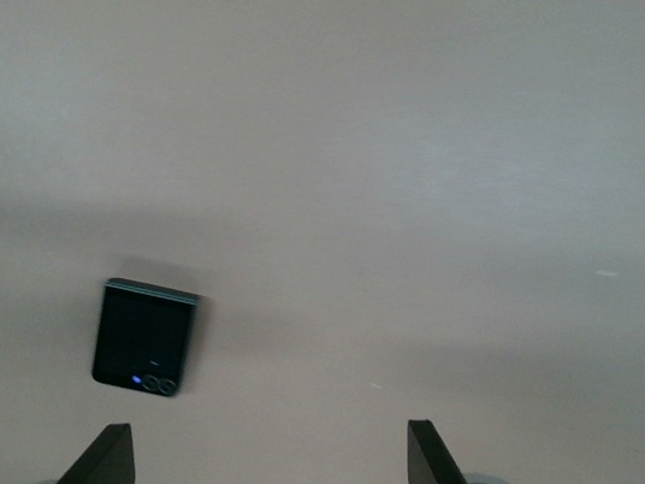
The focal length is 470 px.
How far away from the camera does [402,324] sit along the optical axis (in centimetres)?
37.6

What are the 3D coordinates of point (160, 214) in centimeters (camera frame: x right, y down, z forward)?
(-12.5, -2.1, 35.6)

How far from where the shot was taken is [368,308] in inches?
14.69

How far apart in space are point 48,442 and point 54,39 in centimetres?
32.0

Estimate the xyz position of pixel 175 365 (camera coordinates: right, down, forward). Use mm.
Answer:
(-115, 96, 354)

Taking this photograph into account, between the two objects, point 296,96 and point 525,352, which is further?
point 525,352

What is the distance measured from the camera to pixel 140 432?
0.372 m

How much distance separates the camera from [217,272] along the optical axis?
0.363 metres

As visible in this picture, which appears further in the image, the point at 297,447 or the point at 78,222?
the point at 297,447

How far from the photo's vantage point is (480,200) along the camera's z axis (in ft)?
1.210

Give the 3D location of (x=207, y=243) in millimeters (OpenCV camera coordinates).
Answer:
(-90, 2, 360)

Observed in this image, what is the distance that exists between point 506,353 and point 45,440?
389 millimetres

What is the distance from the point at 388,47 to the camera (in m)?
0.352

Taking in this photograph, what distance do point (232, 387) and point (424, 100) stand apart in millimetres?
271

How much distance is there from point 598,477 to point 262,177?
1.250 ft

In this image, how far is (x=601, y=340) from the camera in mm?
387

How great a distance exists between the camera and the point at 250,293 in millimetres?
366

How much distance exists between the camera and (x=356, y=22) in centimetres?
34.9

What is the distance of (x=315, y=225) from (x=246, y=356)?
120 mm

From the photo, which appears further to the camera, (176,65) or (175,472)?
(175,472)

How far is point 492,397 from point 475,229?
0.465 feet
